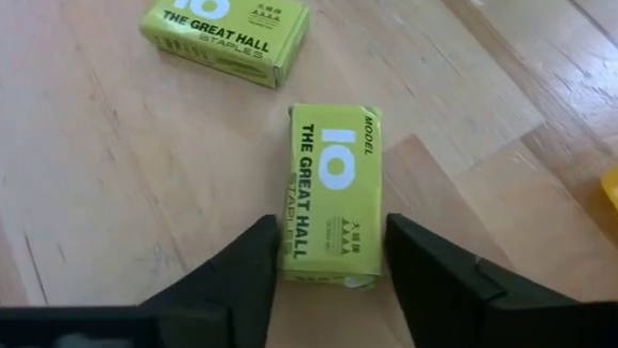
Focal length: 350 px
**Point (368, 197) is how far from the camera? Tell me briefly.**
Roughly 98 millimeters.

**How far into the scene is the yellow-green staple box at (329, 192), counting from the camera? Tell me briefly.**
Somewhere near 98 millimeters.

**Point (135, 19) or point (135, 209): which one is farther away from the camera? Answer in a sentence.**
Point (135, 19) is further.

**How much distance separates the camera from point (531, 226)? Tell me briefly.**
Depth: 113 millimeters.

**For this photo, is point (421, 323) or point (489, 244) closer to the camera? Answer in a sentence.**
Point (421, 323) is closest.

